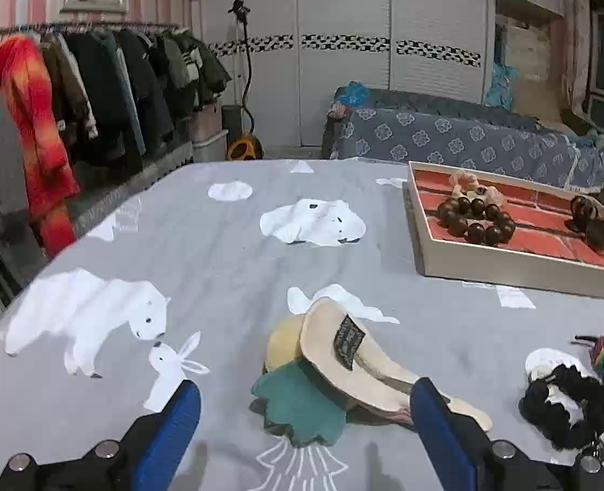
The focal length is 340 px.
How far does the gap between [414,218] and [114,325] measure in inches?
12.77

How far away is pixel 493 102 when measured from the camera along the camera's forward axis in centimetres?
297.8

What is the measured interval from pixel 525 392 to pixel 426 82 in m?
3.635

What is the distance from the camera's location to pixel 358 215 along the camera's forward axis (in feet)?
1.220

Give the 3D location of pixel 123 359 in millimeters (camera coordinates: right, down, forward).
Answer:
(-123, 74, 195)

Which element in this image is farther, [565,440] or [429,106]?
[429,106]

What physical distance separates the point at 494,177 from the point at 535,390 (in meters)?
0.374

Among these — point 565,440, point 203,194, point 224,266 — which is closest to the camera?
point 565,440

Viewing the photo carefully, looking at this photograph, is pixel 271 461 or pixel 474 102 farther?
pixel 474 102

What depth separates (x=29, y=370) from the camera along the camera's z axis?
176mm

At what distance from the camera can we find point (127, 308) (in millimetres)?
242

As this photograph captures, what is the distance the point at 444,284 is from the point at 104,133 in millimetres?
1688

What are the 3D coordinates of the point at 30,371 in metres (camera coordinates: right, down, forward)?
(-0.207, 0.085, 0.176)

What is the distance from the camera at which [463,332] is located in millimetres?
214

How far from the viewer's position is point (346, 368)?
153 millimetres

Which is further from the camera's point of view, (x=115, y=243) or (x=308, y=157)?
(x=308, y=157)

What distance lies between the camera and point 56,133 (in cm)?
87.7

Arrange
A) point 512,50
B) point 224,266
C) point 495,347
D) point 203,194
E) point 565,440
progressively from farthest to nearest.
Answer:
point 512,50, point 203,194, point 224,266, point 495,347, point 565,440

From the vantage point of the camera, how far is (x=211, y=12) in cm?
291.1

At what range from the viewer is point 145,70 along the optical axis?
148.8 centimetres

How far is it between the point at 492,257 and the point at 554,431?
155 millimetres

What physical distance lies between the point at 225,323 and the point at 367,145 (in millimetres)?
1439

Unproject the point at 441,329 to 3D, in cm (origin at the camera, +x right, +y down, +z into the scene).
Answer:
(9.9, 5.8, 21.8)
